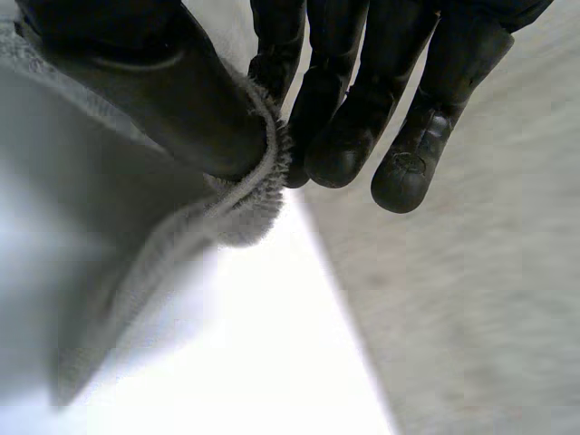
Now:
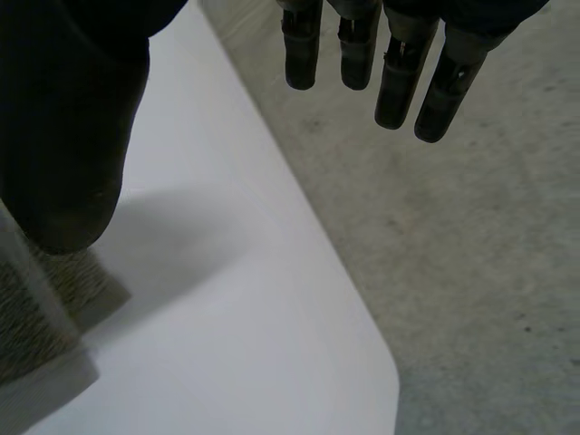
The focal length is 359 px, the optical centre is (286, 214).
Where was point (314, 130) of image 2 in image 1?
[370, 289]
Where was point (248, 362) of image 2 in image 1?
out of view
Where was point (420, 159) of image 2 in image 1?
[477, 337]
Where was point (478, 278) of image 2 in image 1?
out of view
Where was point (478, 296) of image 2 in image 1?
out of view
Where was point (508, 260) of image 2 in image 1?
out of view
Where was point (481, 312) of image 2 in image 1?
out of view
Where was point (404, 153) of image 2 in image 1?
[461, 327]
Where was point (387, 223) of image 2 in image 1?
[440, 397]
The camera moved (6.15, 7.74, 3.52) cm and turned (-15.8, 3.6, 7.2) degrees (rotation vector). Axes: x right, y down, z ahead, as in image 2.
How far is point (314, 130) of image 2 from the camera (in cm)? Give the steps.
Match in image 1: (370, 289)
Lens distortion: small
Corrected for the turn = (370, 289) rotated by (15.8, -3.6, -7.2) degrees = (348, 179)
Shift in y = 179 - 130 = 49 px
Pixels from centre = 179 - 214 = -35 px
Depth = (focal length * move down - pixels from centre * move ahead) / shift = (359 * 7.74 - (-35) * 3.52) / 49 = (2778.66 - (-123.2)) / 49 = 2901.86 / 49 = 59.2 cm
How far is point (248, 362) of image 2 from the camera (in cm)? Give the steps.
Match in image 1: out of view, so can't triangulate
Depth by eye: about 30.1 cm
